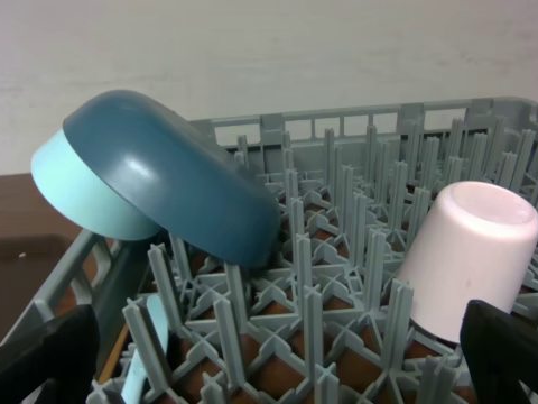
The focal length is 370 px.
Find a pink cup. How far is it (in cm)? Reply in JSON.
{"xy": [471, 251], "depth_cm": 20.4}
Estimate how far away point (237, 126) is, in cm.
48.6
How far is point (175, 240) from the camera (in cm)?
31.8
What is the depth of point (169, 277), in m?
0.269
